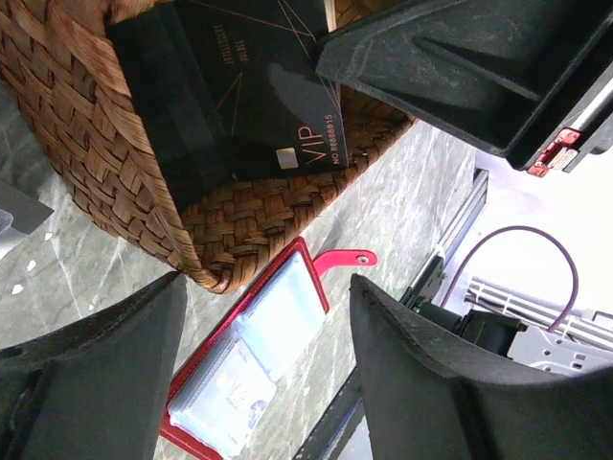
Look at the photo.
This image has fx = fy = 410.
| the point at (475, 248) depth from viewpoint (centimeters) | 72.2 |
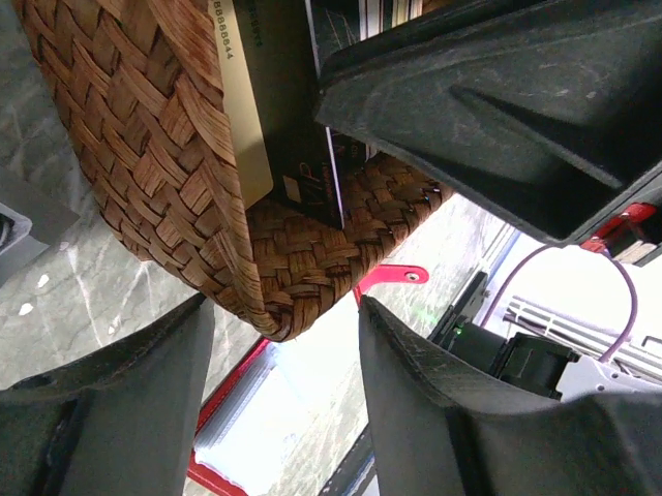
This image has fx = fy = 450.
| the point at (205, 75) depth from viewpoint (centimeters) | 8.0 |
